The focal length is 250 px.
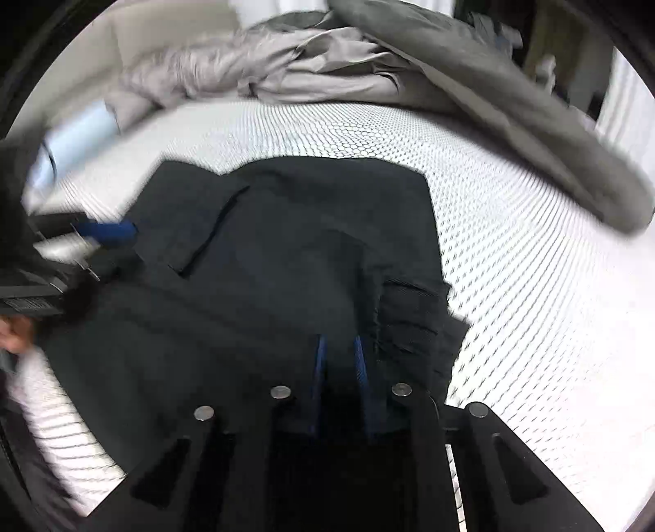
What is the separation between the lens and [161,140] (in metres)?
0.367

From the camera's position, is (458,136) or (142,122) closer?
(458,136)

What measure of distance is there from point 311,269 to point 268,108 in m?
0.451

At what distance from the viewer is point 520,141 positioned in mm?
295

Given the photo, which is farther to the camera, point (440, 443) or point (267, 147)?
point (267, 147)

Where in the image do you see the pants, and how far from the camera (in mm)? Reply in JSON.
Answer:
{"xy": [307, 245], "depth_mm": 170}

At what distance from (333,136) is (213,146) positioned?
18.5 cm

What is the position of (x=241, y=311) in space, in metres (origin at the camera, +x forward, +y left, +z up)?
(0.144, 0.055, -0.021)

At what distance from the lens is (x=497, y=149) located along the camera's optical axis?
34.6 centimetres

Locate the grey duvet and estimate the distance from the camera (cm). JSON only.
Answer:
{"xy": [491, 102], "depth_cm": 28.2}

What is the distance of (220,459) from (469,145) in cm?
47.4

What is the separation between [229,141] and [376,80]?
1.068 feet

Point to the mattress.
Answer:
(532, 286)

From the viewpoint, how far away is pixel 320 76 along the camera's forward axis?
412mm

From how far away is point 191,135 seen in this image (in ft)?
1.186

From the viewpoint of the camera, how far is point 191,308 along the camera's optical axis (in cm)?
14.1

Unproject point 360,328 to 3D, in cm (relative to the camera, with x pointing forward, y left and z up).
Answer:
(13.4, -1.4, -2.8)

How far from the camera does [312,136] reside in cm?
32.8

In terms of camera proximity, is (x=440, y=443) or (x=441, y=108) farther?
(x=441, y=108)

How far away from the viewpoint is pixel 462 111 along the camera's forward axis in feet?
1.271
